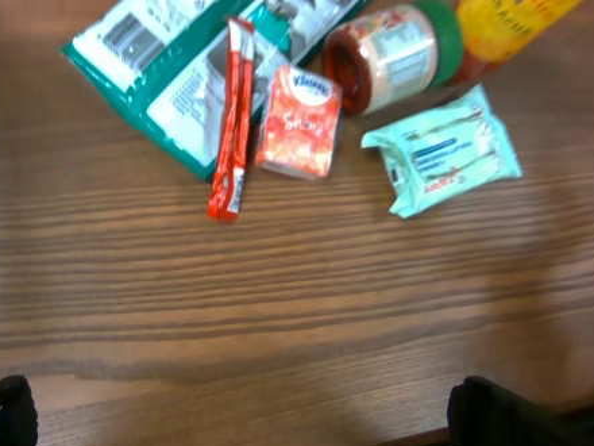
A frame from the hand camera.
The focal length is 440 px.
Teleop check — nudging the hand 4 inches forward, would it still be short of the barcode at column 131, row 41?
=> Yes.
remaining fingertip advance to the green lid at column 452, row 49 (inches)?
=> 10.8 inches.
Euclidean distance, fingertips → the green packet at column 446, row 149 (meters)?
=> 0.317 meters.
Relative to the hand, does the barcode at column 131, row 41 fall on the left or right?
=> Left.
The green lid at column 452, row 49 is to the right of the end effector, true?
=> Yes.
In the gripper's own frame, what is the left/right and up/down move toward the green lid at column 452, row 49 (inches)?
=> 5.8 inches to the right, 2.4 inches up.
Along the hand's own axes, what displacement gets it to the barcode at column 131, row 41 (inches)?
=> 3.3 inches to the left, 2.6 inches up, 11.0 inches forward.
